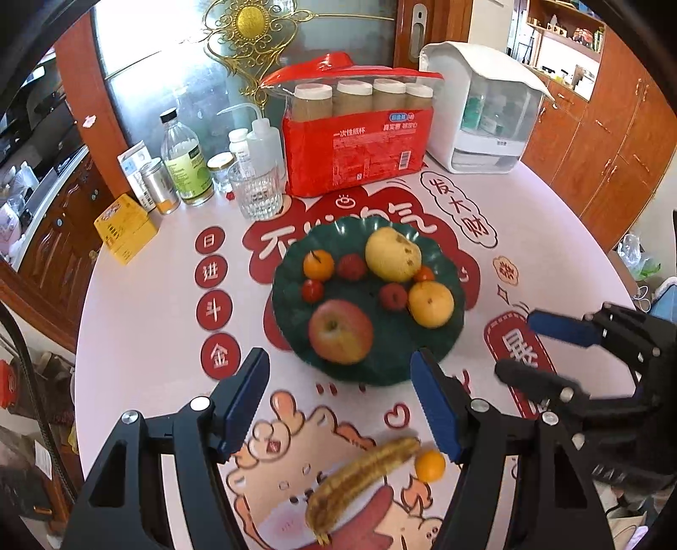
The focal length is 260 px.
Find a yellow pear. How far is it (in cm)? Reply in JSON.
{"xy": [392, 254], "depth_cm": 29.4}
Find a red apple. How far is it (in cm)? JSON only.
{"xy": [341, 332], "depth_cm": 24.2}
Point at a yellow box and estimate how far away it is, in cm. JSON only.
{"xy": [125, 231], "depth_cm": 34.9}
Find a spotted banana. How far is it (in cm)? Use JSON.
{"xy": [360, 478], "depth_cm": 19.1}
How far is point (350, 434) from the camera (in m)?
0.244
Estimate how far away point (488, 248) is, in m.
0.383
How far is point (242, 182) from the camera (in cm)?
34.5
